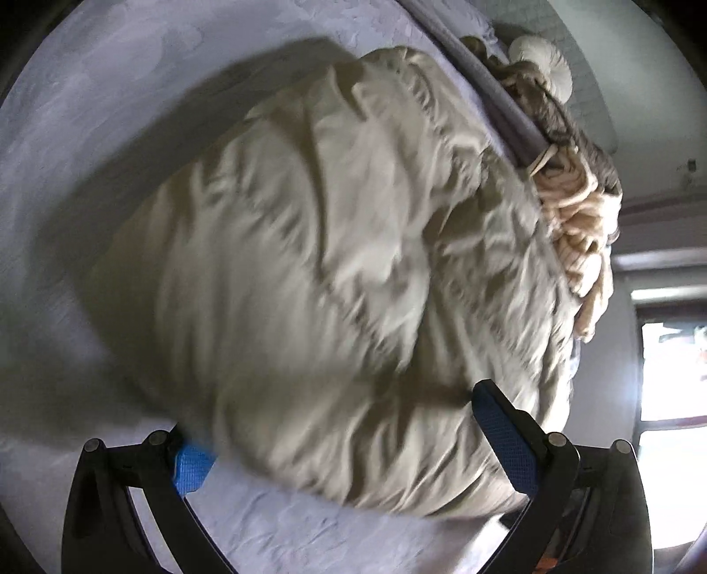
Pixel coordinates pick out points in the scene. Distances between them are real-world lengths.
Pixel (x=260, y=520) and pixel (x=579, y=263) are 71 centimeters apart.
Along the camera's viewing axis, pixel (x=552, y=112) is 31 centimeters out.
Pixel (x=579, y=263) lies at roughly 47 centimeters from the camera.
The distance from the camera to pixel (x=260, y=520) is 9 centimeters.
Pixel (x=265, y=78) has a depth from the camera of 11 centimeters.
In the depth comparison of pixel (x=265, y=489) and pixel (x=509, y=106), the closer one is pixel (x=265, y=489).
